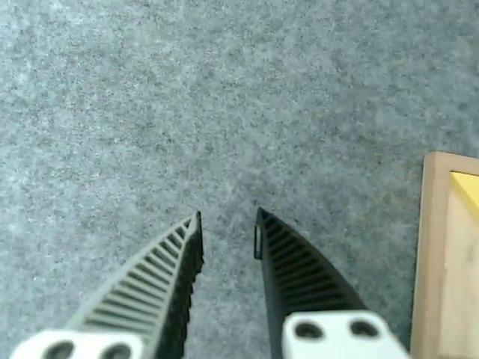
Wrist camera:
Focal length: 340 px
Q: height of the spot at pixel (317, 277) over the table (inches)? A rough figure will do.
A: 4 in
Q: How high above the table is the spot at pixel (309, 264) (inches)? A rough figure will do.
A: 3 in
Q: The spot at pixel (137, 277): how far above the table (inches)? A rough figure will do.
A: 3 in
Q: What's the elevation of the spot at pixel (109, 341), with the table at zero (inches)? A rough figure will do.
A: 4 in
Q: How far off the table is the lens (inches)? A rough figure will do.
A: 7 in
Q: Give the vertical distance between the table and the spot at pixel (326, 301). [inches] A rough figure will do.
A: 4 in
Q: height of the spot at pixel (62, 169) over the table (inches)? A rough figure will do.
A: 0 in
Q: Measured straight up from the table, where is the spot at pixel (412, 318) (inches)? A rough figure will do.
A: 0 in
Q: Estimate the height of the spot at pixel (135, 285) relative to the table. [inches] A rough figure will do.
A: 4 in
